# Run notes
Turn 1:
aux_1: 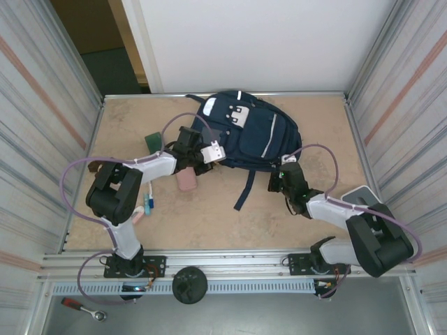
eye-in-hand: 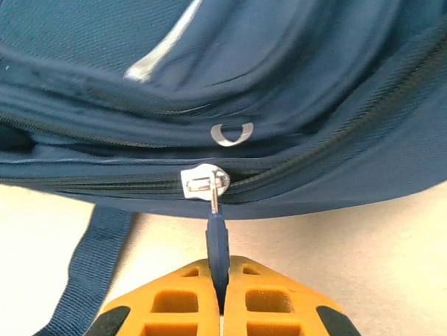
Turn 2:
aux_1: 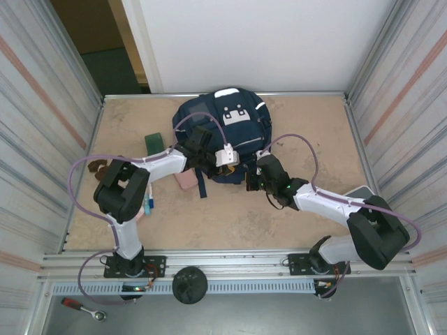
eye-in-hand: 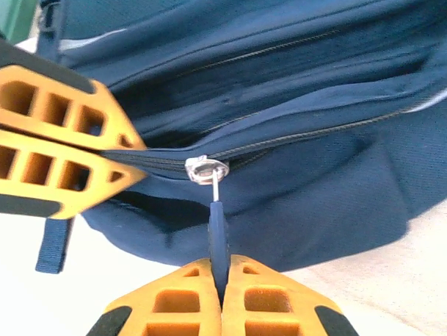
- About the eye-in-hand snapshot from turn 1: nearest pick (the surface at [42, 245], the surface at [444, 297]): the surface at [444, 297]
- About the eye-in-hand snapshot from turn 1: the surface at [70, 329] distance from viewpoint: 14.3 cm
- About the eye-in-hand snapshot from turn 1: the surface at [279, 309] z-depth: 7.2 cm
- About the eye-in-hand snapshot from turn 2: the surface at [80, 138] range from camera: 9.3 cm
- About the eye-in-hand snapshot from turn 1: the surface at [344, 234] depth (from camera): 13.1 cm
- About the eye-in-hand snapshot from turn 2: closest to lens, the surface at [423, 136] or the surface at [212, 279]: the surface at [212, 279]
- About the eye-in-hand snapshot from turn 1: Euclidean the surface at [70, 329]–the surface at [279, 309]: 12.5 cm
